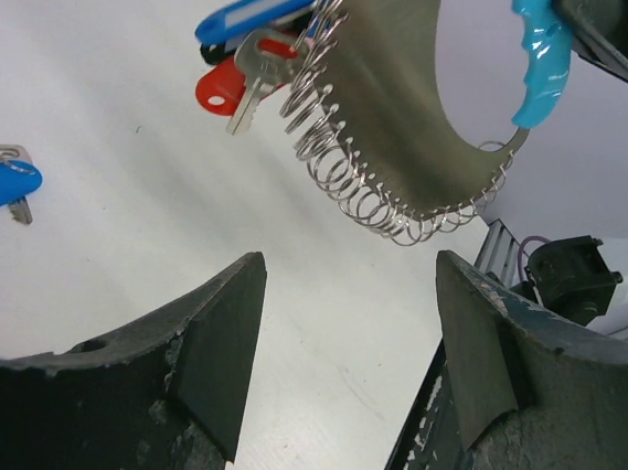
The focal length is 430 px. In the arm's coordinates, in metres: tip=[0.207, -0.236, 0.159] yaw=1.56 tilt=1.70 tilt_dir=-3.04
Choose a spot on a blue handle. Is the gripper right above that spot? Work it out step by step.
Blue handle: at (536, 40)
Going straight down, the gripper lands at: (160, 409)
Offset right in the picture ≈ 0.038 m
Offset up in the picture ≈ 0.095 m
Picture right, in the arm's axes = (cos(yaw), sin(yaw)) = (cos(1.56), sin(1.56)) = (0.011, 1.000)
Picture up, in the arm's axes = (-sin(yaw), cos(yaw)) = (-1.000, 0.011)
Move = offset right × picture right + offset up × picture up = 0.038 × (0.011, 1.000) + 0.095 × (-1.000, 0.011) = (-0.095, 0.039) m
Target = tip + move = (0.207, -0.236) + (-0.095, 0.039) = (0.112, -0.197) m
Distance to move = √((-0.095)² + 0.039²) = 0.103 m
Lined up (within 0.02 m)? 0.103 ≥ 0.02, so no
